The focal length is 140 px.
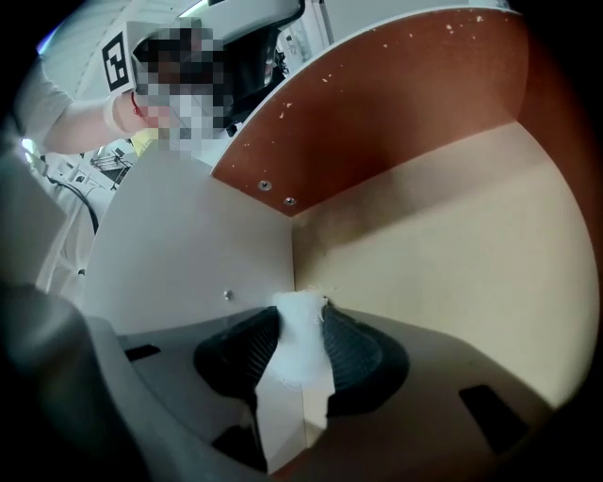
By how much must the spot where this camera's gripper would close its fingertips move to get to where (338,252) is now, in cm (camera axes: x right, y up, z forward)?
(4.1, 4.1, 1.7)

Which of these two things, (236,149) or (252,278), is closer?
(236,149)

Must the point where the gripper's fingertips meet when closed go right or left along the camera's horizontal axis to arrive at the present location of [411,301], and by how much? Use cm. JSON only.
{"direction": "right", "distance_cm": 8.3}

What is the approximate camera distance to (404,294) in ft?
0.27

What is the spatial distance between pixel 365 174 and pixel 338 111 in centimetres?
6.0

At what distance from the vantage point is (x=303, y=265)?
0.15m

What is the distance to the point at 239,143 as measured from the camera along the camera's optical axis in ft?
0.27

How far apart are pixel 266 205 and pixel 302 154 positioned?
0.223ft

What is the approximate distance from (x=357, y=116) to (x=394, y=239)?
88 mm

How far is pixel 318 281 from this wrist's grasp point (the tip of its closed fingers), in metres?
0.04

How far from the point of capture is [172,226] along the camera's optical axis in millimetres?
72

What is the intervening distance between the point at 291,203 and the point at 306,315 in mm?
107

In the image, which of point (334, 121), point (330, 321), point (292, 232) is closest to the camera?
point (334, 121)

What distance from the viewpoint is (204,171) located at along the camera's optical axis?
97 mm

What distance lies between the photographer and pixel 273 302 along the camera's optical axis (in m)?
0.12

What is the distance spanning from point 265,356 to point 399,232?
13.2 cm

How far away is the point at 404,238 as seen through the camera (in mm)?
91

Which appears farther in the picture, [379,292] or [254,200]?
[254,200]

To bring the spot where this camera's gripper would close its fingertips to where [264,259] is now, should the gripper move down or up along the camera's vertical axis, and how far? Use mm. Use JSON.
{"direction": "up", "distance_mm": 35}

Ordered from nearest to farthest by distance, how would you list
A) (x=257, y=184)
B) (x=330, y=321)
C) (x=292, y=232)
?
1. (x=330, y=321)
2. (x=257, y=184)
3. (x=292, y=232)

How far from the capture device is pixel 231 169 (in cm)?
10.0

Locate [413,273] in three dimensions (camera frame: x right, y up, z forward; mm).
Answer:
(78, -23, 82)

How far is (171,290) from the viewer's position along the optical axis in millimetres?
63

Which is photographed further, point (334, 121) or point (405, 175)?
point (405, 175)

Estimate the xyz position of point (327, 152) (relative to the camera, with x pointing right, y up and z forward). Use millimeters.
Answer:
(19, 63, 92)

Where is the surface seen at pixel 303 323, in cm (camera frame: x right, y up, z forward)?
(0.2, -6.5, 10.1)

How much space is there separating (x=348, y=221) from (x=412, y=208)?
5.4cm
